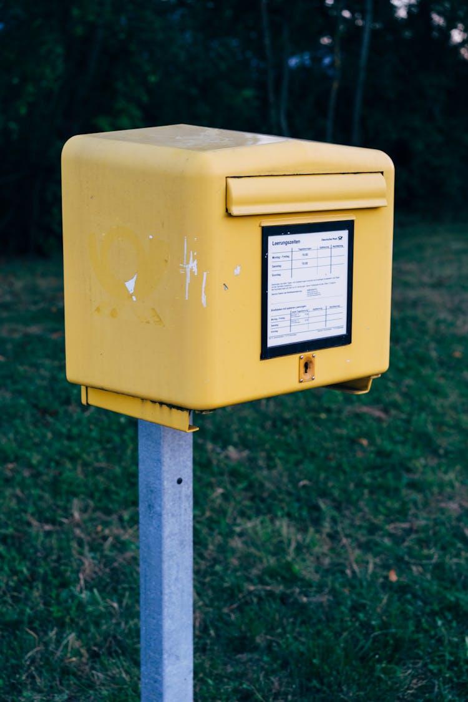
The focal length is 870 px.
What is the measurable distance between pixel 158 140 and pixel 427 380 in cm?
391

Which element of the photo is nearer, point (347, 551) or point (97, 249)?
point (97, 249)

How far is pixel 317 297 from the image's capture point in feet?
6.83

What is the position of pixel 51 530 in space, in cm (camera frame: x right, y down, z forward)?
(-75, 74, 358)

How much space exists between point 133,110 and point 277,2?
2.67 m

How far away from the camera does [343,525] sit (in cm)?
380

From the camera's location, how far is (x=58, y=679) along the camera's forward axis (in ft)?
9.11

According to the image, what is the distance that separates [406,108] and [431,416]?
32.2ft

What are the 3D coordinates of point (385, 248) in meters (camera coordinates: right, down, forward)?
(0.39, -0.26, 2.25)

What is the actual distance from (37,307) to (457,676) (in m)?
5.07

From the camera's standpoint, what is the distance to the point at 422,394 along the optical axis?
5.34 meters

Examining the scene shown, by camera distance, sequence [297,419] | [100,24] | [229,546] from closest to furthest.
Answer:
[229,546] < [297,419] < [100,24]

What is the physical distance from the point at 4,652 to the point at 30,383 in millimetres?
2405

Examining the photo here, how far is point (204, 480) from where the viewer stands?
4.06 meters

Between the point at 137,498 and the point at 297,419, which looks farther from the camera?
the point at 297,419

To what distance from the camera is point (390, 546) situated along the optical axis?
3648mm

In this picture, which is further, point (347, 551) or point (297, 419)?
point (297, 419)

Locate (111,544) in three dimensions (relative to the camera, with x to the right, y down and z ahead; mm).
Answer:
(-494, 780, 3525)

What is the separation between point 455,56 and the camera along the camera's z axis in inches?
552

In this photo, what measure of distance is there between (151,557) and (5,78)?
24.2ft

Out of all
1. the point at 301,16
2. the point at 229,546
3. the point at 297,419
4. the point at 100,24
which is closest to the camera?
the point at 229,546

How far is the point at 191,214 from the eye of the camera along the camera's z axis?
1795mm

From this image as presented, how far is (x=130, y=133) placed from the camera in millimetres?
2080
